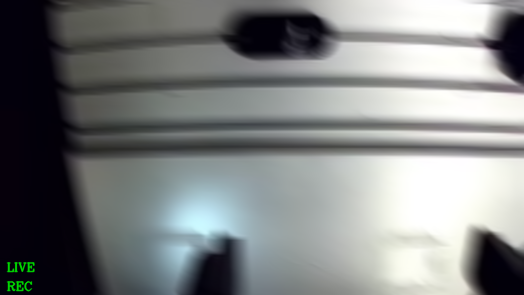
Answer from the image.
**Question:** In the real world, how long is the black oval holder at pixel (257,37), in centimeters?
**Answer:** about 10.7cm

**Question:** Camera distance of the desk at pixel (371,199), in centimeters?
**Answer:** about 56.4cm

